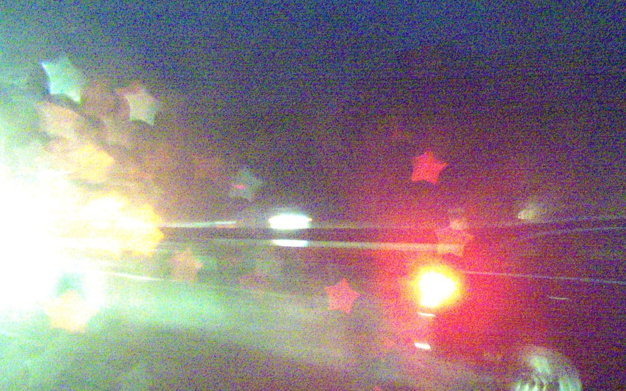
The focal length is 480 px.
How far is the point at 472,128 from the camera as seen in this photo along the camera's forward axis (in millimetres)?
30886

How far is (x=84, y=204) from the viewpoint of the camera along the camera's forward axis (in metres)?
28.8

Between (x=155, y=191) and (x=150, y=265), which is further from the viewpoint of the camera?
(x=155, y=191)

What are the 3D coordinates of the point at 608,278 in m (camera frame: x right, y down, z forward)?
(2.09, 0.58, 3.56)

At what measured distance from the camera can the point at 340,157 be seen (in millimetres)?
35422

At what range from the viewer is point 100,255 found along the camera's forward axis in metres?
14.1

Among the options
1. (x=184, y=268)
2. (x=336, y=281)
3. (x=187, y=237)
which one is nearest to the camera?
(x=336, y=281)

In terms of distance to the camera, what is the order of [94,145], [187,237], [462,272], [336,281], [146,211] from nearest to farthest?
1. [462,272]
2. [336,281]
3. [187,237]
4. [146,211]
5. [94,145]

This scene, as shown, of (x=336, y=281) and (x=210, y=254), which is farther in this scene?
(x=210, y=254)

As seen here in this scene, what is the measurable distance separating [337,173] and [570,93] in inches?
644

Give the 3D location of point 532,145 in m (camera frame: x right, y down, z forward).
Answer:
(11.87, -2.64, 27.19)

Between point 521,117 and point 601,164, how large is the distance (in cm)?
471

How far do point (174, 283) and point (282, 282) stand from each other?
262 centimetres

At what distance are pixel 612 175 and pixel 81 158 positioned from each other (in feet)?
178

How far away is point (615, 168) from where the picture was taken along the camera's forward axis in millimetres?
22415

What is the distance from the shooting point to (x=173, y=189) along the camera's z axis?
45.4 metres

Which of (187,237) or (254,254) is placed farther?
(187,237)

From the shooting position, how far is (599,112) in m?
27.9

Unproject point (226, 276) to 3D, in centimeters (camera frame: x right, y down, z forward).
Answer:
(-198, 179, 1081)

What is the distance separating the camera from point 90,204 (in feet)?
93.3

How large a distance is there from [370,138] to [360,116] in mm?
2821

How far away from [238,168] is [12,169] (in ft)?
158

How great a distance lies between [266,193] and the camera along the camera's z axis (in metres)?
38.0
